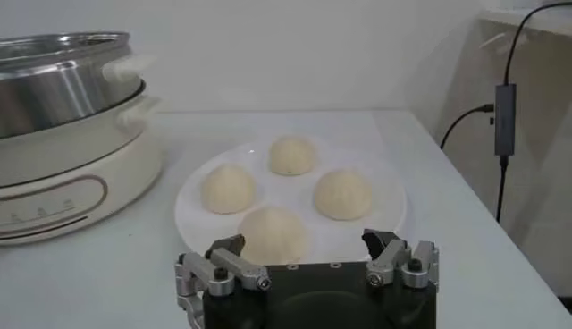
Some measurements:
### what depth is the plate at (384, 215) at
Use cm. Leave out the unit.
37.6

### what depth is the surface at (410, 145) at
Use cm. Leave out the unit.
57.2

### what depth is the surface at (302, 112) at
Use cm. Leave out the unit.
75.8

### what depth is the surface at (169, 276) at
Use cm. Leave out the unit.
32.7

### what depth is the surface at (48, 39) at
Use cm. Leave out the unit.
50.0

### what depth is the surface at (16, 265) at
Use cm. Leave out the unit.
35.8

